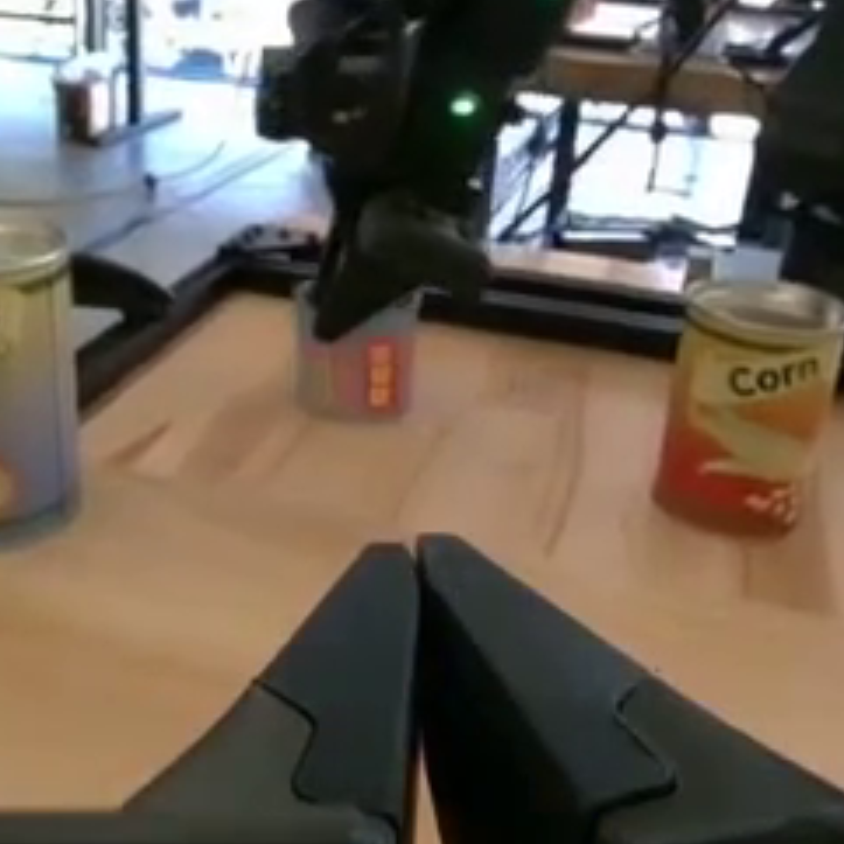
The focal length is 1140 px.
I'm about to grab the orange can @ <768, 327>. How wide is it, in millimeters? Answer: 61 millimeters
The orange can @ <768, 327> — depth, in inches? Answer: 18.0 inches
